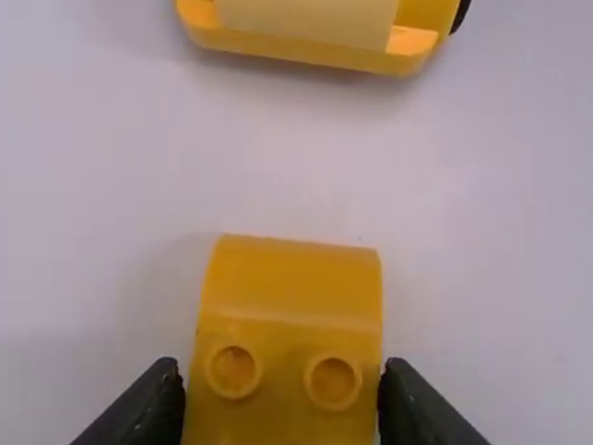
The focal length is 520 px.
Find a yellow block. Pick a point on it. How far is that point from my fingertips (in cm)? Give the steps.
Where the fingertips would meet: pixel (279, 388), depth ≈ 9.5 cm
Yellow block: pixel (279, 440), depth ≈ 8.4 cm
Ahead = object depth - fingertip depth = 8.4 - 9.5 = -1.1 cm
Right of the fingertips ≈ 0.0 cm
Down from the fingertips ≈ 0.4 cm
Distance = √(ahead² + right² + down²) = √((-1.1)² + 0.0² + 0.4²) = 1.2 cm
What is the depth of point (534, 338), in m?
0.105
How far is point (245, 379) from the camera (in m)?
0.086
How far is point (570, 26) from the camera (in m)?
0.118
